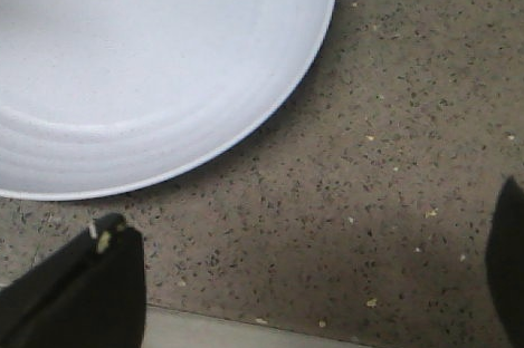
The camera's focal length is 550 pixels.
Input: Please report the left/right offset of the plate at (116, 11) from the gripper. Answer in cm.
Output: Left: 9.5 cm
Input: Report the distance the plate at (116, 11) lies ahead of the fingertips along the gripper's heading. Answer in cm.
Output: Approx. 17.1 cm
